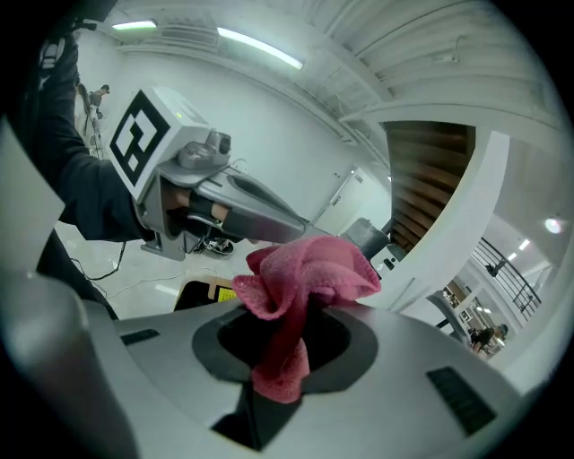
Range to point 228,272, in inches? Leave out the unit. 59.9
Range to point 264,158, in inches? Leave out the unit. 105.9
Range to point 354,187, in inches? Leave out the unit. 128.7
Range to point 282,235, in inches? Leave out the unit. 4.6
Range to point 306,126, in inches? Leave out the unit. 96.6
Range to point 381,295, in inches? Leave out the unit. 33.3
